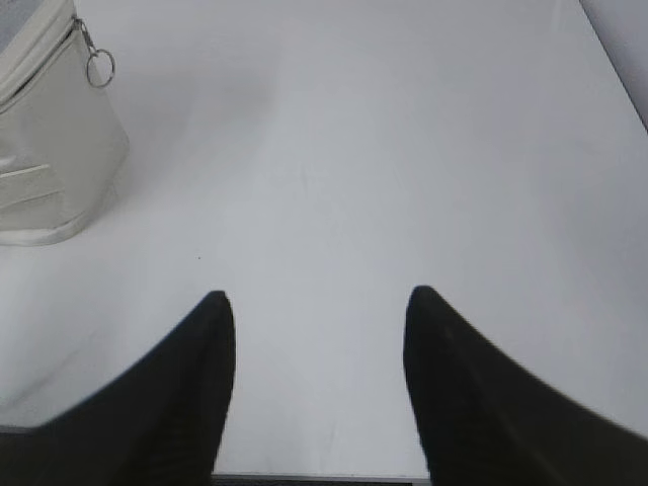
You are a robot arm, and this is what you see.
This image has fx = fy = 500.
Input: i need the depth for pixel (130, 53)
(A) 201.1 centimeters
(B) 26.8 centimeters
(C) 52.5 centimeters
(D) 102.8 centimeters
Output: (C) 52.5 centimeters
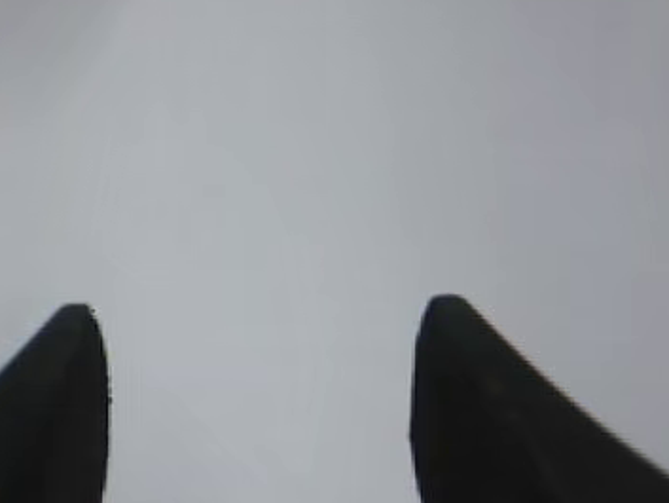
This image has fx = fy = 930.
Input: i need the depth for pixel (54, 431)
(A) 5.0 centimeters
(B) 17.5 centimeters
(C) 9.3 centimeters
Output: (C) 9.3 centimeters
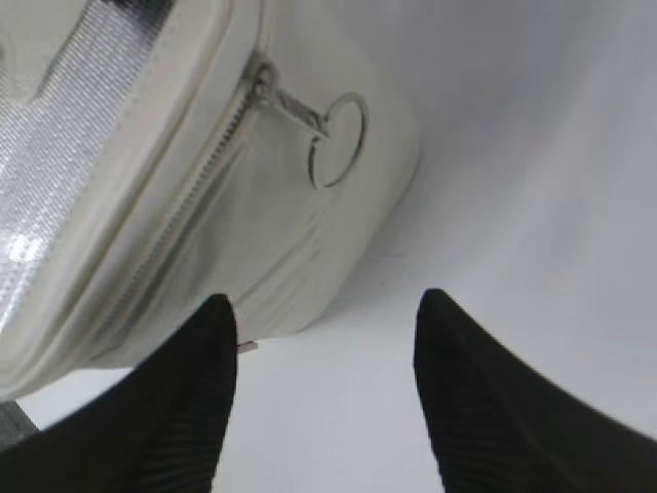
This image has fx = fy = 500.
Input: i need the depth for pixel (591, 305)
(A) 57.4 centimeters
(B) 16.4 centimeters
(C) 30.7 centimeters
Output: (B) 16.4 centimeters
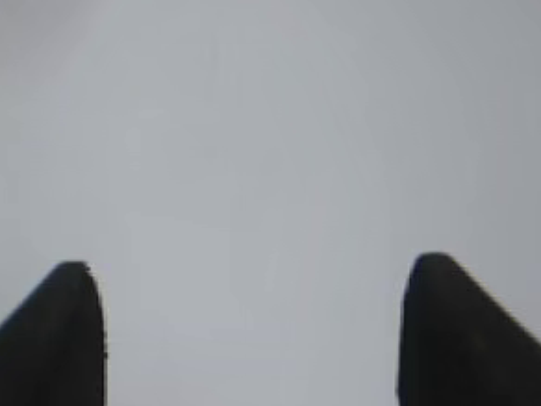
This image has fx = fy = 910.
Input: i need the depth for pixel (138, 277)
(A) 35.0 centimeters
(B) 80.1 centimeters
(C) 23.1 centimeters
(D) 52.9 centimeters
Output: (A) 35.0 centimeters
